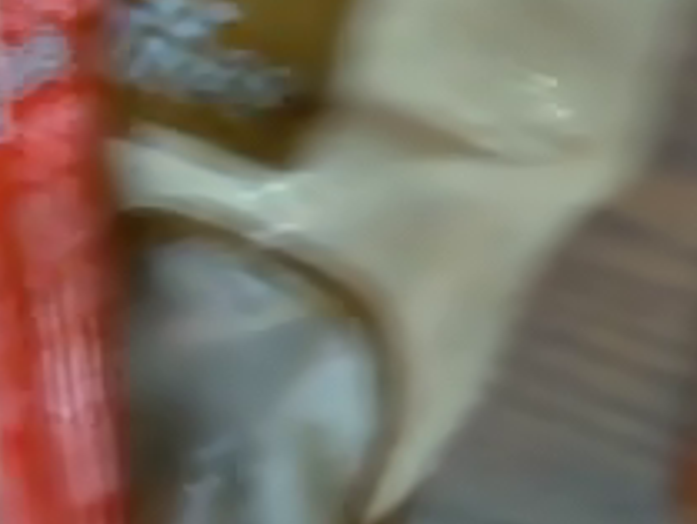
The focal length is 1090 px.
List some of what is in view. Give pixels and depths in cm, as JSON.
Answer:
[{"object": "crinkled beige foil pouch", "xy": [488, 11], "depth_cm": 16.5}]

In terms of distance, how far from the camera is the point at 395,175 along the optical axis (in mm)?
161

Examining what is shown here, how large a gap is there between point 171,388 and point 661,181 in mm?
85

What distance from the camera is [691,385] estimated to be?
0.18 metres

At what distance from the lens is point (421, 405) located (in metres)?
0.19

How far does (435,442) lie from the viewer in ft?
0.63

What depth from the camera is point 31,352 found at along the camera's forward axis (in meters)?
0.17

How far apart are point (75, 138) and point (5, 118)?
0.01 meters

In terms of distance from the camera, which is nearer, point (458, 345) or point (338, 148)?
point (338, 148)

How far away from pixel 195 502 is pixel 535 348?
0.200 feet

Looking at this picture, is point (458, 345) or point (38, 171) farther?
point (458, 345)

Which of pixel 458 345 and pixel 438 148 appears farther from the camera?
pixel 458 345

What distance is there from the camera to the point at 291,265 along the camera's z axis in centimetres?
16.5

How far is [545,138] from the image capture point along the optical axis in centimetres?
16.3

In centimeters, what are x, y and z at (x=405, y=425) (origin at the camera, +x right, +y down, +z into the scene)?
(1.0, 2.8, 18.9)

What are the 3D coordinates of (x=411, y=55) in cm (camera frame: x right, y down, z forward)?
(1.0, -3.1, 16.4)

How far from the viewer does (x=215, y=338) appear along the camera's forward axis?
0.17 meters
